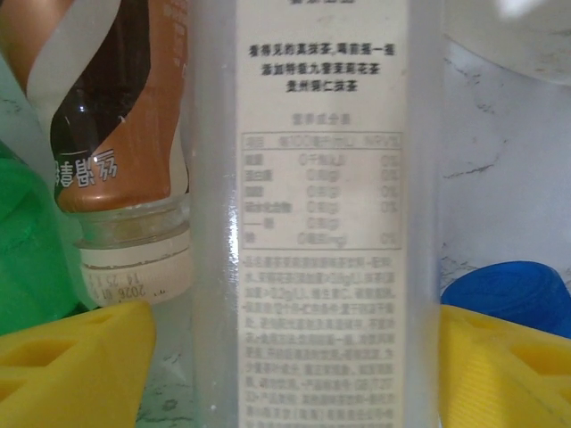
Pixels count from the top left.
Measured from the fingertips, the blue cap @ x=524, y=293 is 6 cm away.
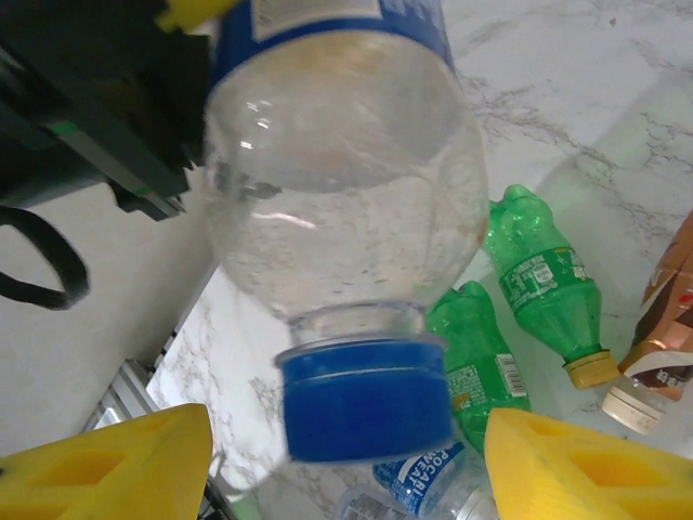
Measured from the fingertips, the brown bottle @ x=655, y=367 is 26 cm away.
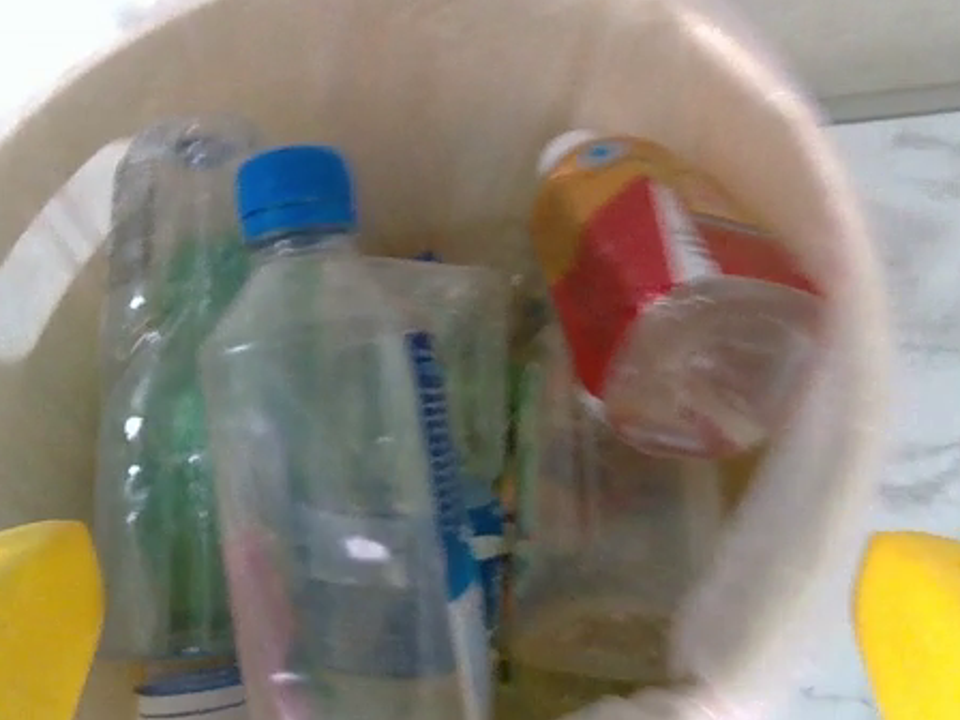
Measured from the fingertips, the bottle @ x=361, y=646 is 11 cm away.
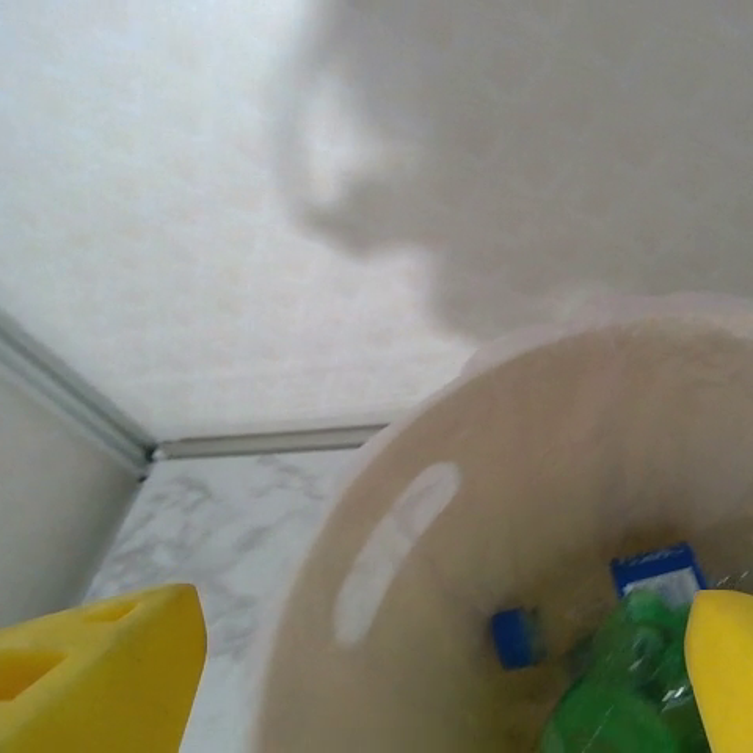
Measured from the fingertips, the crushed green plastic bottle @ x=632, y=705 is 22 cm away.
